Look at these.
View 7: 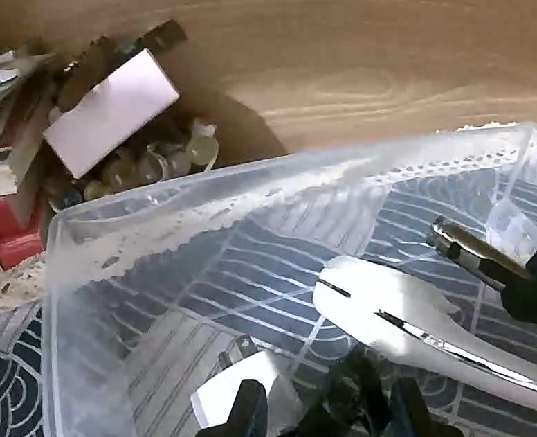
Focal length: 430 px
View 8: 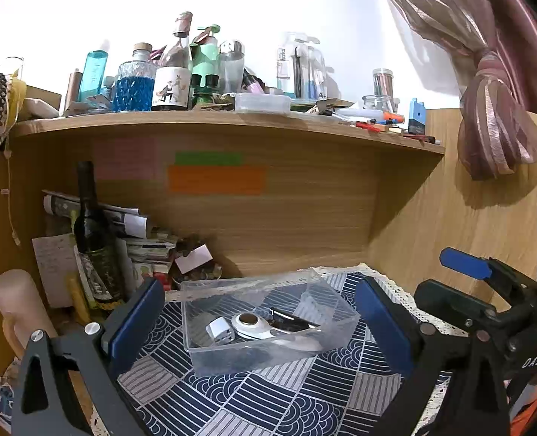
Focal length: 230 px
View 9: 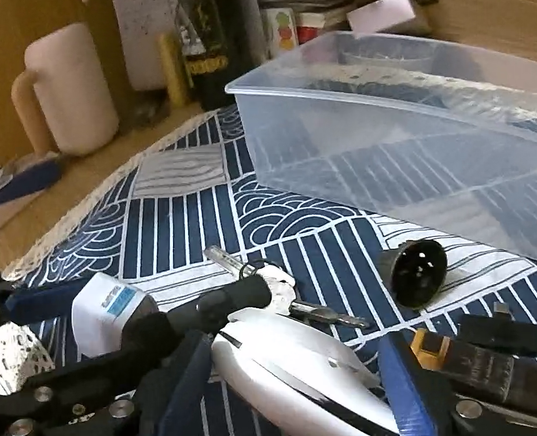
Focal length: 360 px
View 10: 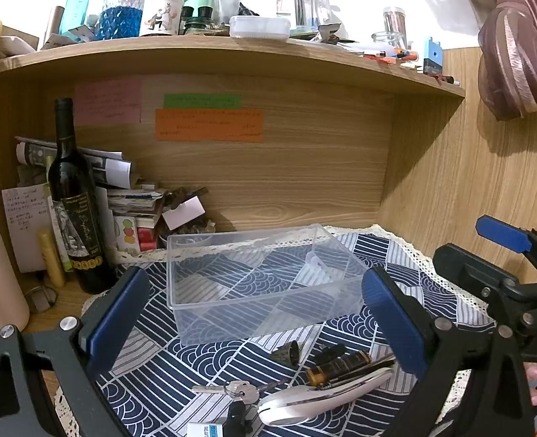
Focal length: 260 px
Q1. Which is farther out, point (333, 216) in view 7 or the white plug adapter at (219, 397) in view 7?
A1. point (333, 216) in view 7

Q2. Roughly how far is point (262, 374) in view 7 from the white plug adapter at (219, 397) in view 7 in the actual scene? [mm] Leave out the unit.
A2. 18

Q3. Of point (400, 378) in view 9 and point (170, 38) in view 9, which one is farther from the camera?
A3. point (170, 38) in view 9

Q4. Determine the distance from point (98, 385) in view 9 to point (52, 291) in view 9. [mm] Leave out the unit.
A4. 69

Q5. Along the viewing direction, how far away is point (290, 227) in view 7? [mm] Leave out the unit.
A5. 252

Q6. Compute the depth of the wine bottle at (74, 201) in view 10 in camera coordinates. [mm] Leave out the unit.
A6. 267

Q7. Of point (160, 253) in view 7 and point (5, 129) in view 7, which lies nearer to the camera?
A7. point (5, 129) in view 7

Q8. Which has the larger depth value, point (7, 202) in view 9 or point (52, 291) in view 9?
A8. point (7, 202) in view 9

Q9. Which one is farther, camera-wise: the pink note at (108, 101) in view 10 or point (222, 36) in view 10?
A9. pink note at (108, 101) in view 10

